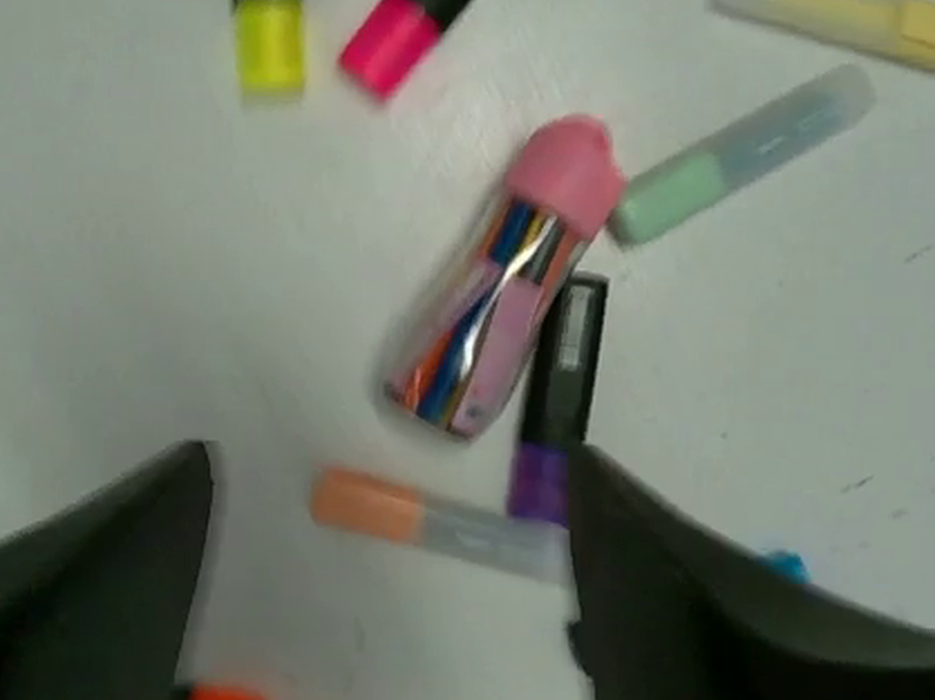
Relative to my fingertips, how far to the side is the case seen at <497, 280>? It's 32 millimetres right.
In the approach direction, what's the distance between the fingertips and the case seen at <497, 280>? Close to 150 millimetres.
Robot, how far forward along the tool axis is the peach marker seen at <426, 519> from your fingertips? Estimated 101 millimetres.
